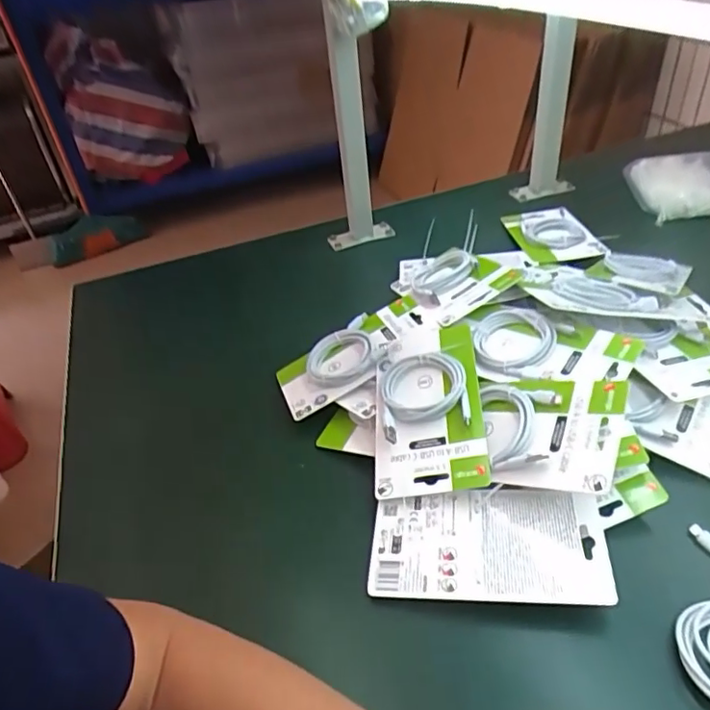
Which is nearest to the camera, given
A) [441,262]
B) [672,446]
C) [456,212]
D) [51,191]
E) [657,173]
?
[672,446]

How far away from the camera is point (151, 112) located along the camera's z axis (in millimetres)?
2156

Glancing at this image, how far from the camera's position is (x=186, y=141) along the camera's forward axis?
2356 millimetres

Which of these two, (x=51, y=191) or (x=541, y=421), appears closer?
(x=541, y=421)

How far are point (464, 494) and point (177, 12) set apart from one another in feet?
7.229

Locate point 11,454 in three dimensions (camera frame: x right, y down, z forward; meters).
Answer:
(-0.942, 0.273, 1.580)

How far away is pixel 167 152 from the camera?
2308mm

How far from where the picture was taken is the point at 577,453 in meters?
0.460

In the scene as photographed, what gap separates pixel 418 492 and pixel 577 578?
0.460ft

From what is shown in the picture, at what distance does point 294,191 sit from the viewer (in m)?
2.531

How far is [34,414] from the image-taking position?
6.567 ft

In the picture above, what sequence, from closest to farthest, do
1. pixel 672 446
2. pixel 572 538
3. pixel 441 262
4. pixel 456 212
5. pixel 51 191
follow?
pixel 572 538, pixel 672 446, pixel 441 262, pixel 456 212, pixel 51 191

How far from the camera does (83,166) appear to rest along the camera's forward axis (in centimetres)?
226.0

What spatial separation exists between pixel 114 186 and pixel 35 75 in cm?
49.4

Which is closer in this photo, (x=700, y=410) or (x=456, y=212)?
(x=700, y=410)

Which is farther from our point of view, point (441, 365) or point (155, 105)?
point (155, 105)

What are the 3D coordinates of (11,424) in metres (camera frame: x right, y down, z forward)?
(-0.936, 0.190, 1.571)

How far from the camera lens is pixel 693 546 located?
46.8 cm

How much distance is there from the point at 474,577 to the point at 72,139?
2347 mm

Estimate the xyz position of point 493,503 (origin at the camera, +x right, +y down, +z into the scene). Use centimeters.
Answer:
(11.9, 12.8, 49.6)

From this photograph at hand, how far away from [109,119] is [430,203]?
168.2cm

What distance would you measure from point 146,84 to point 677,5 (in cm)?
214.3

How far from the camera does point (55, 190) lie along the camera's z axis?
7.574ft
